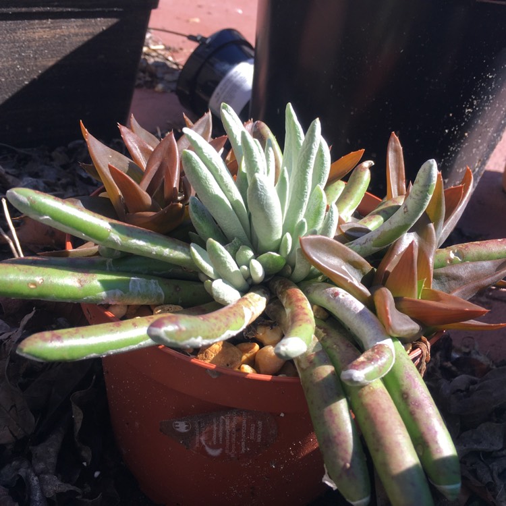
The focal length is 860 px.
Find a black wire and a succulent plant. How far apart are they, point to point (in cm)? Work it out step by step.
Black wire: at (182, 34), depth ≈ 90.8 cm
Succulent plant: at (144, 175), depth ≈ 44.1 cm
Gap in the image plane ≈ 19.2 cm
Depth gap = 90.8 - 44.1 = 46.7 cm
Distance = √(gap in the image plane² + depth gap²) = √(19.2² + 46.7²) = 50.5 cm
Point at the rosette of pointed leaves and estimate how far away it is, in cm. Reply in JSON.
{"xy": [257, 204], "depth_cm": 38.6}
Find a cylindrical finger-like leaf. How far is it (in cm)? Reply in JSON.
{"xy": [94, 339], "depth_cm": 35.9}
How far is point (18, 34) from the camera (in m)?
0.67
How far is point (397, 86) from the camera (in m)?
0.61
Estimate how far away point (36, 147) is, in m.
0.75
